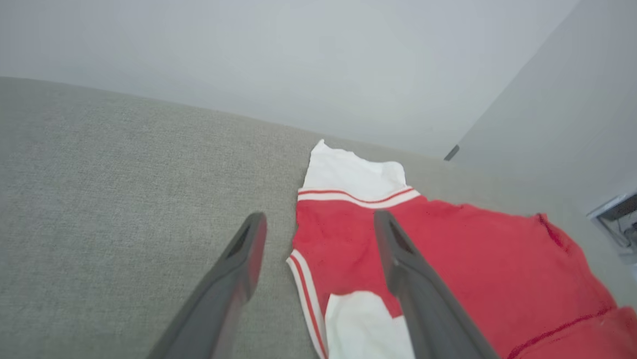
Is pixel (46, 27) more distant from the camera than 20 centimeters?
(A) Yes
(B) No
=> A
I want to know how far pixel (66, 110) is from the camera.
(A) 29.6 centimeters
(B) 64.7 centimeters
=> A
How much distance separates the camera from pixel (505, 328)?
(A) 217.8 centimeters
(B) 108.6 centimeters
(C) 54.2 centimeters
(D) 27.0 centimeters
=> D
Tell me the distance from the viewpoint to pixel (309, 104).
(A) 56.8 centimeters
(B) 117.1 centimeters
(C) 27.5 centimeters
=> A
